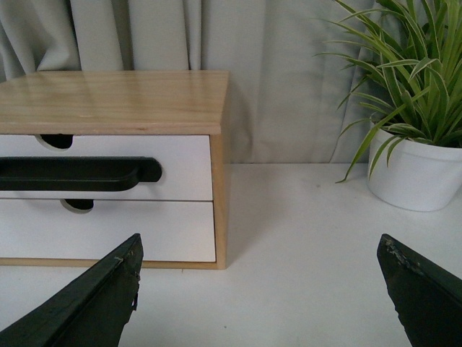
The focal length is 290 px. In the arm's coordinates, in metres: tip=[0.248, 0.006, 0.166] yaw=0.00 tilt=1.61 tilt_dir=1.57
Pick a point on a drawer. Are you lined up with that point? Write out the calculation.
Drawer: pixel (184, 155)
Spot straight below the gripper: below the image
Offset right in the image ≈ -0.056 m
Offset up in the image ≈ 0.193 m
Image right, in the arm's axes = (cos(yaw), sin(yaw)) = (cos(0.00), sin(0.00)) = (1.000, 0.000)
Image up, in the arm's axes = (-sin(yaw), cos(yaw)) = (0.000, 1.000)
Move = offset right × image right + offset up × image up = -0.056 × (1.000, 0.000) + 0.193 × (0.000, 1.000) = (-0.056, 0.193) m
Target = tip + move = (0.248, 0.006) + (-0.056, 0.193) = (0.192, 0.199) m
Length of the move = √((-0.056)² + 0.193²) = 0.201 m
Lined up (within 0.02 m)? 0.201 ≥ 0.02, so no
